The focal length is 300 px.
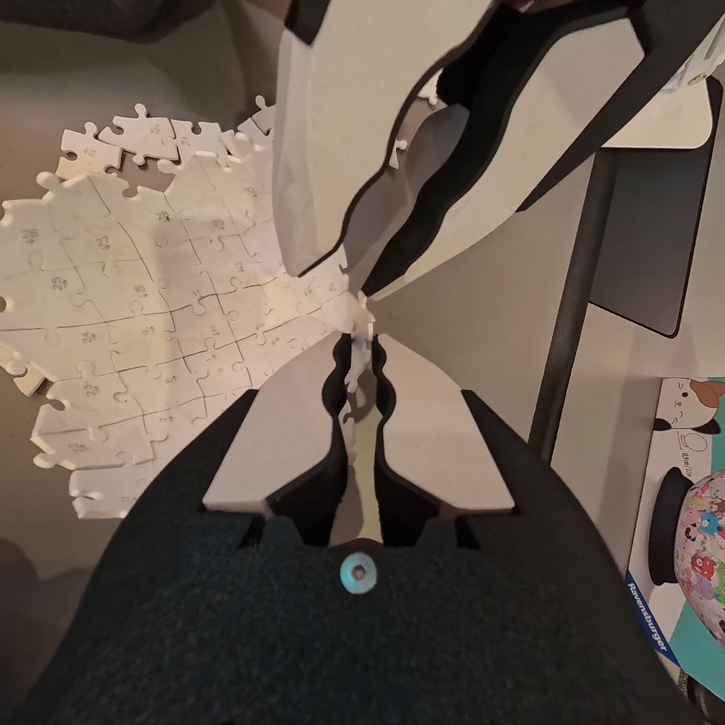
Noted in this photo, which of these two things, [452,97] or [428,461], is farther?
[452,97]

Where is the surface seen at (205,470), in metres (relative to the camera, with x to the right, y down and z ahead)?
(-0.036, 0.025, 0.069)

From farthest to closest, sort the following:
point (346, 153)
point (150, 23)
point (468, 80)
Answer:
point (150, 23) → point (468, 80) → point (346, 153)

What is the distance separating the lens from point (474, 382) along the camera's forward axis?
213 mm

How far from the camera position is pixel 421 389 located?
94 millimetres

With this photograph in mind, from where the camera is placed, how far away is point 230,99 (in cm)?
18.6

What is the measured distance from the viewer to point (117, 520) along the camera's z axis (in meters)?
0.161

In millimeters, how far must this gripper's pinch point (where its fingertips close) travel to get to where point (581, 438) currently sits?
199

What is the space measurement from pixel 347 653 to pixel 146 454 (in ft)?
0.398

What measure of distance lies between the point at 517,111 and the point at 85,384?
17.1cm

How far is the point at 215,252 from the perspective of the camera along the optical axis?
149 millimetres

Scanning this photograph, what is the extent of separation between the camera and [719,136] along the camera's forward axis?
0.919 feet

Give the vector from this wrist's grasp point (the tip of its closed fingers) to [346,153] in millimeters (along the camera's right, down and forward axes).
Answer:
(-3, -37, -74)

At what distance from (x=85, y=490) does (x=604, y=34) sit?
7.42 inches

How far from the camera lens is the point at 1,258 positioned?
10.0cm

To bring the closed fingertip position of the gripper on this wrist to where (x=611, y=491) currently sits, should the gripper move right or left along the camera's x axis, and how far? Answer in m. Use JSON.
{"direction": "right", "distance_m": 0.191}

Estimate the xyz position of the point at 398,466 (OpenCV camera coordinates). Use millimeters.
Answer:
(8, 24, 71)

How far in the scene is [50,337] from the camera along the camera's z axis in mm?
114

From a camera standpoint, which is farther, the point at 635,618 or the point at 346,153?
the point at 346,153

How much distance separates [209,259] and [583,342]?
0.263 metres

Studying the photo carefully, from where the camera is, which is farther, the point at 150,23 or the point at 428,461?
the point at 150,23

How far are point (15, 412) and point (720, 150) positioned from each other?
56.4 cm

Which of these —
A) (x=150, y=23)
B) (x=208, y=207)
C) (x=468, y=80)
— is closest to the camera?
(x=468, y=80)

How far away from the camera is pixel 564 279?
0.235m

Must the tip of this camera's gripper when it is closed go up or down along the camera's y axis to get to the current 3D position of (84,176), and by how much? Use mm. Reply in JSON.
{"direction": "up", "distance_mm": 55}

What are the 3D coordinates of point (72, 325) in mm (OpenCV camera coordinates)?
(-114, -14, 120)
